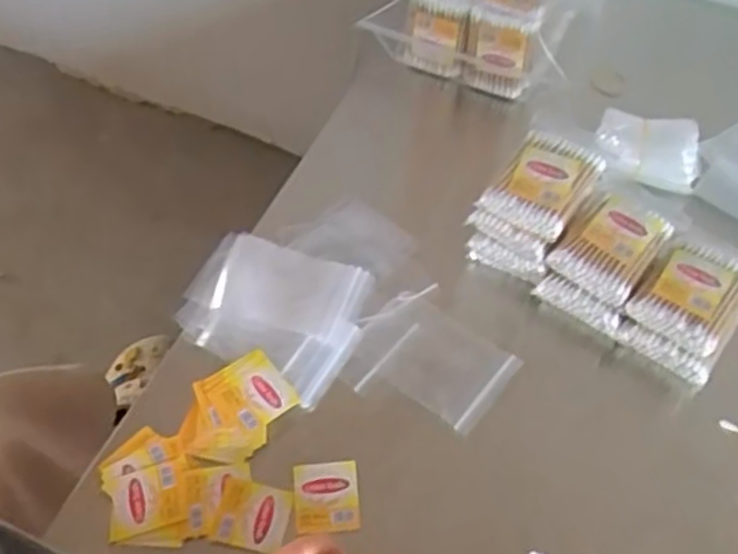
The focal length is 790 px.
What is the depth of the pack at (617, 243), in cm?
53.1
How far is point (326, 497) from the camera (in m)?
0.48
